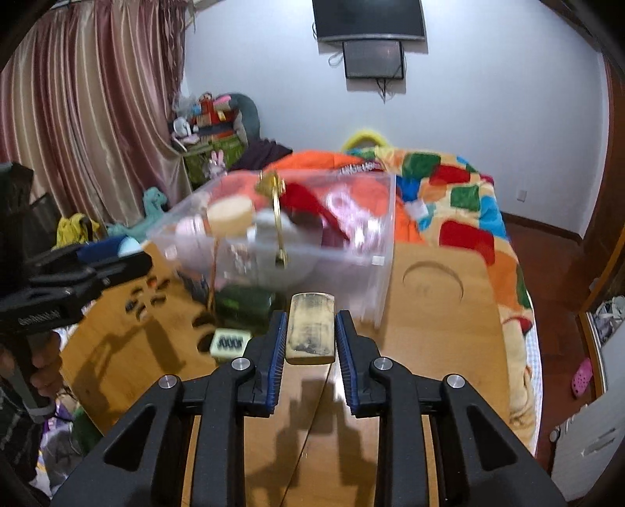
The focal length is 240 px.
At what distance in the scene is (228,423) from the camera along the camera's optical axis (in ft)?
0.157

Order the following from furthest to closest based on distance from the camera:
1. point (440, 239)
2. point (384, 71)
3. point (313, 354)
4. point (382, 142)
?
point (382, 142)
point (384, 71)
point (440, 239)
point (313, 354)

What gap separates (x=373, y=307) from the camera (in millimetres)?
189

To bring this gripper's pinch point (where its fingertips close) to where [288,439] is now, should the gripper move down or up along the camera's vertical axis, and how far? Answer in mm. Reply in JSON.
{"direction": "down", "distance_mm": 90}

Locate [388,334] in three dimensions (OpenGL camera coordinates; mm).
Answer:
(70, -65, -194)

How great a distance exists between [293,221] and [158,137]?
2017mm

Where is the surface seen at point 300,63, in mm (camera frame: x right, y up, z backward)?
(-54, 1449, -1355)

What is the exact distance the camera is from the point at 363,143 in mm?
1617

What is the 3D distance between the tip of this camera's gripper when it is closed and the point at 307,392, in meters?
0.072

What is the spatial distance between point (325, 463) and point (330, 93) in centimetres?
190.6

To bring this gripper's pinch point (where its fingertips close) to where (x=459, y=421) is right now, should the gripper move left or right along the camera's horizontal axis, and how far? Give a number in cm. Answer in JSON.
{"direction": "right", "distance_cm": 3.9}

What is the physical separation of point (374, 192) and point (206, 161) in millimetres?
1749

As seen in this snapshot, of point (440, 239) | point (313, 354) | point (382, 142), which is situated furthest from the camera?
point (382, 142)

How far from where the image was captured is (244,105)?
5.260ft

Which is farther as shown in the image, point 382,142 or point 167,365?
point 382,142

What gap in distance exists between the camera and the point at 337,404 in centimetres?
15.4

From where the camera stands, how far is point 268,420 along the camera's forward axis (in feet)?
0.481

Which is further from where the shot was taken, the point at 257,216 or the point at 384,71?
the point at 384,71

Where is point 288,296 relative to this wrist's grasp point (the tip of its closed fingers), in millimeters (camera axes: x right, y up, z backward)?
(-19, 1, -92)

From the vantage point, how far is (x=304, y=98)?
153.6cm

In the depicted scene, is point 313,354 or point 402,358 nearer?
point 313,354

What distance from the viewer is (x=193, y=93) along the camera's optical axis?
1.723 meters

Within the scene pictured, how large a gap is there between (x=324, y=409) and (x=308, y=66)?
1.944 meters

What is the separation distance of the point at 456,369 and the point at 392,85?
5.764ft

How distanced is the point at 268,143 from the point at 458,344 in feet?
3.957

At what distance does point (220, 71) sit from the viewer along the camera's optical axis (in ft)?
5.001

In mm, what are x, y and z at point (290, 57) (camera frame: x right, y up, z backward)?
(-131, 1517, -1336)
